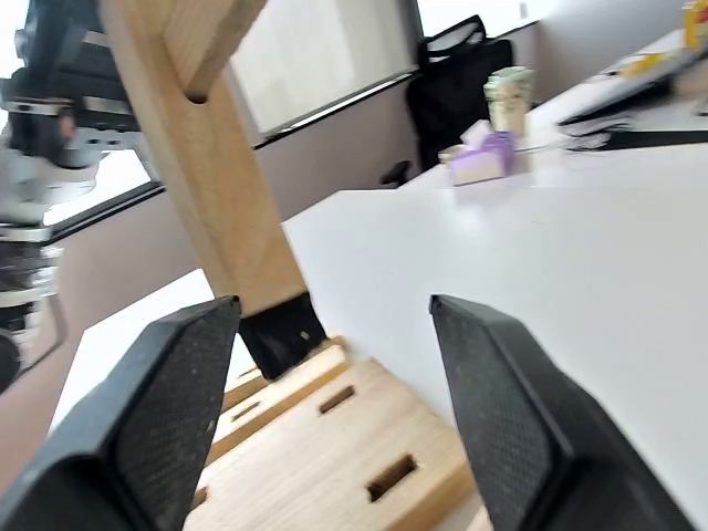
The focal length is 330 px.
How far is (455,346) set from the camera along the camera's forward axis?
8.5cm

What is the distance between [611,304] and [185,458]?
0.345 meters

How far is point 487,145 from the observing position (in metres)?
0.637

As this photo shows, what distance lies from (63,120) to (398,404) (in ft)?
0.917

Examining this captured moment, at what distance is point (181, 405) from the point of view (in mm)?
68

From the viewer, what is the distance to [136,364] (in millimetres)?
63

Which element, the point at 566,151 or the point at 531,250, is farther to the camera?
the point at 566,151

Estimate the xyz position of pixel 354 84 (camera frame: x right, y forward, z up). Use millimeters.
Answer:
(56, 1732, 1032)

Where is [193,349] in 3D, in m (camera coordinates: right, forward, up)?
(-0.033, 0.073, -0.014)

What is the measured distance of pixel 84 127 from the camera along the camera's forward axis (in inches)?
7.70

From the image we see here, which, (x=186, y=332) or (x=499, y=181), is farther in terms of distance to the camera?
(x=499, y=181)

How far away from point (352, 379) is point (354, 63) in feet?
6.091

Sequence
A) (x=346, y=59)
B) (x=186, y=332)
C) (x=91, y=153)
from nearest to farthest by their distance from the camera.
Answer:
(x=186, y=332) < (x=91, y=153) < (x=346, y=59)

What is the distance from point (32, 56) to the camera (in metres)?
0.166

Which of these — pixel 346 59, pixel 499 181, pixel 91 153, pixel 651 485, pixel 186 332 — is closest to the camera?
pixel 651 485

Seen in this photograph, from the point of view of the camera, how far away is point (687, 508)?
0.542 ft

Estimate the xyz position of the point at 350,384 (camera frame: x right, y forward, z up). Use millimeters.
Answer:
(5, 293, -87)

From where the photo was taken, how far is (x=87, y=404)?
0.185 feet

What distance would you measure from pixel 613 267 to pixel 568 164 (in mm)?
326

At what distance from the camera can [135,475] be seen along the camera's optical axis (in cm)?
5.6

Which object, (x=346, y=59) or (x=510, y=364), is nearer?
(x=510, y=364)

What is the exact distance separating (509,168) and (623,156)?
17.3 cm

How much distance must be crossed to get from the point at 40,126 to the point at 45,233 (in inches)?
5.15
